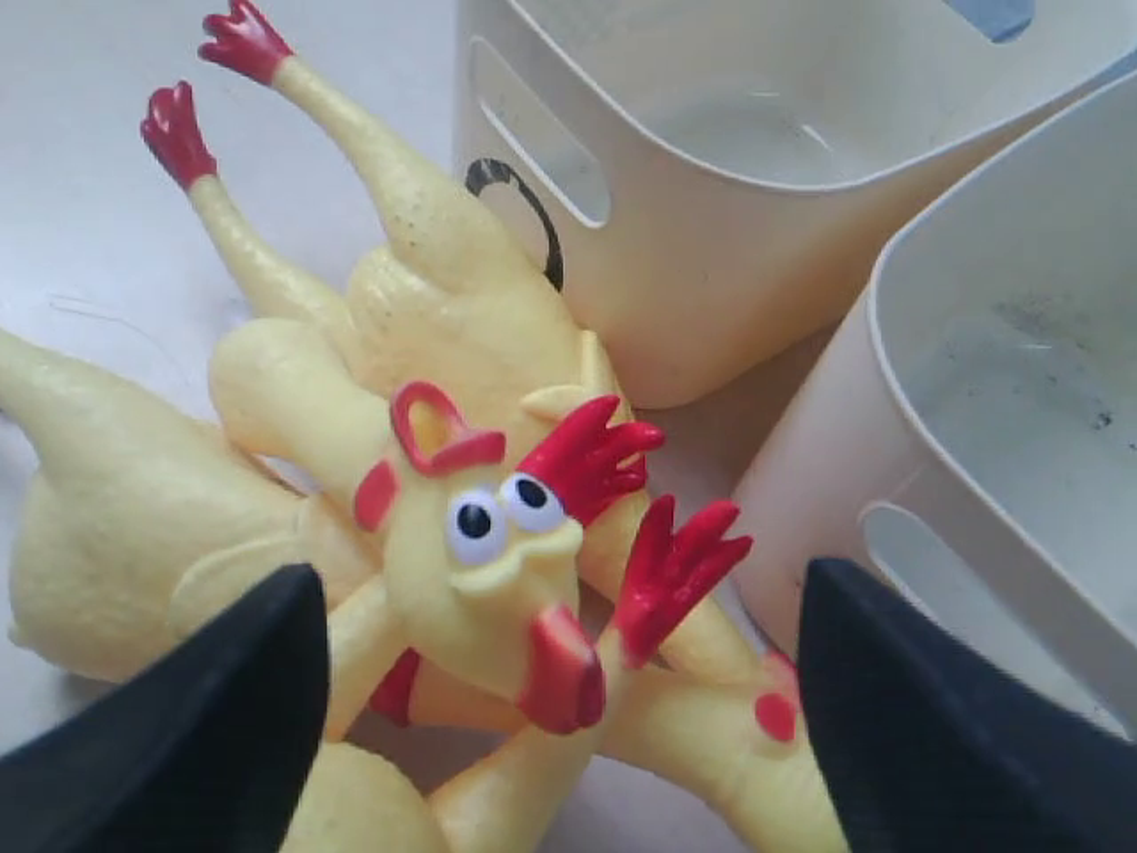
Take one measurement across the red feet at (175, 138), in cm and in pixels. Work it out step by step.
True size: about 2.0 cm
Edge pixels: (150, 147), (200, 130)
Size in the image = sqrt((200 - 150)^2 + (147 - 130)^2) = 53 px
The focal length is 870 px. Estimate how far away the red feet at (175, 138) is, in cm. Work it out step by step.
Distance from the camera = focal length * true size / size in the image = 870 * 2.0 / 53 = 32.8 cm
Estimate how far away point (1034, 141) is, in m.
0.28
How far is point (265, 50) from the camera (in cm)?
30.5
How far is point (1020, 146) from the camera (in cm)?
26.9
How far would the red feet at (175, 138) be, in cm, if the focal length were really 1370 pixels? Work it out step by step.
Distance from the camera = focal length * true size / size in the image = 1370 * 2.0 / 53 = 51.7 cm
